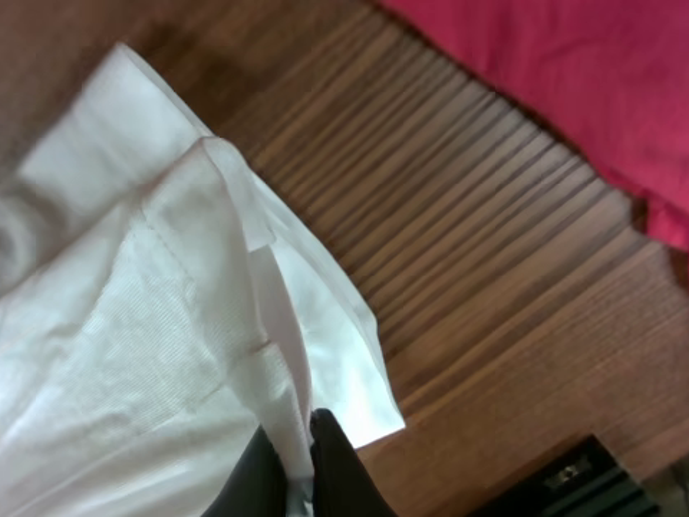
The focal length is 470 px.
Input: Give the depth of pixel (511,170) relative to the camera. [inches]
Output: 7.1
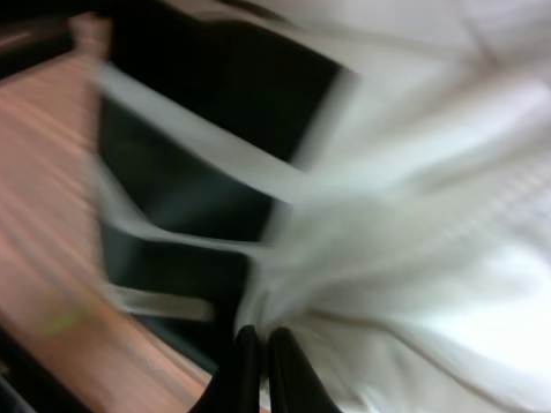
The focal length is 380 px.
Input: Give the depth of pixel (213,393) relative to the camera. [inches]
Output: 2.4
